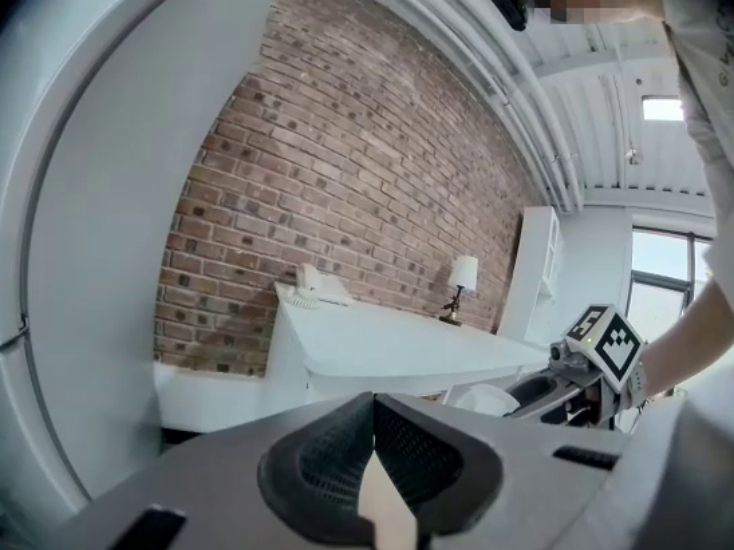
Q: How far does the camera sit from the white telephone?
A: 530 millimetres
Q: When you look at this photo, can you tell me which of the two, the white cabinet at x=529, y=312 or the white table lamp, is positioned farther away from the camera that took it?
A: The white cabinet
